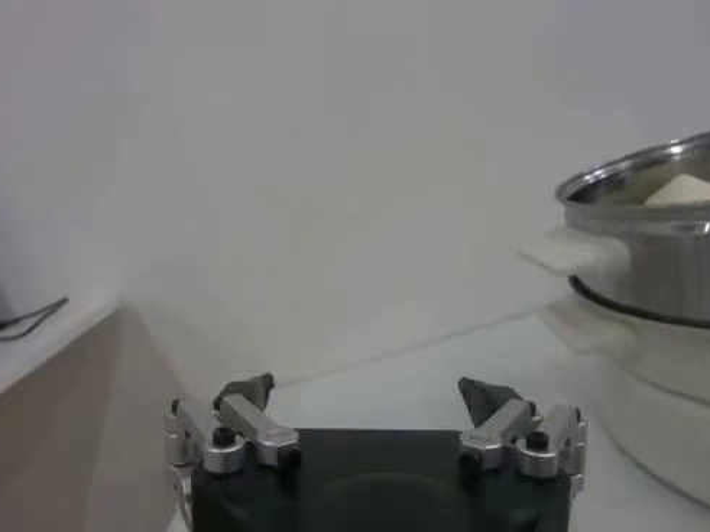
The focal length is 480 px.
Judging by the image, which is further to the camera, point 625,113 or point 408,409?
point 625,113

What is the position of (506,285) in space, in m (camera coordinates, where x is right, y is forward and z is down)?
(0.216, 0.679, 0.028)

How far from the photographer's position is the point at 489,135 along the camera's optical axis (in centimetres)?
63.0

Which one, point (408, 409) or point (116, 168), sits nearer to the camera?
point (408, 409)

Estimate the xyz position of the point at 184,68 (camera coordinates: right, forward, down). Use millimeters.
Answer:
(-218, 602, -251)

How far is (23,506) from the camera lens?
29.66 inches

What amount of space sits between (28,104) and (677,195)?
747 millimetres

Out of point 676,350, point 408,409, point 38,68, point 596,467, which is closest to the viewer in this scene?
point 676,350

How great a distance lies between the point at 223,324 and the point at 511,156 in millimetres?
463

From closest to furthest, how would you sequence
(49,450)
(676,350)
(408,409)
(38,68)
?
1. (676,350)
2. (408,409)
3. (38,68)
4. (49,450)

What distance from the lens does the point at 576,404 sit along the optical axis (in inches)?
18.84

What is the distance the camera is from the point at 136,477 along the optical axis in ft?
2.440

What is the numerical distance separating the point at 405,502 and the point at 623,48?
0.677 metres

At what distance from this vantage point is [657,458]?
1.170 feet

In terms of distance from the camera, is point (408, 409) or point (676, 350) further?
point (408, 409)

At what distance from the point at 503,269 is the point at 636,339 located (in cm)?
35.4

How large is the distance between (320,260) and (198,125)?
0.240m

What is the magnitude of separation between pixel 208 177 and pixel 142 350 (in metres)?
0.276

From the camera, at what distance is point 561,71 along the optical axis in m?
0.613

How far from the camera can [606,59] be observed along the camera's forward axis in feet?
2.007

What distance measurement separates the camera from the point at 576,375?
20.53 inches

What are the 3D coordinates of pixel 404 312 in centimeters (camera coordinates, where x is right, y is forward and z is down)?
(7.0, 68.4, 6.7)

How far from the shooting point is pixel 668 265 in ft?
0.929
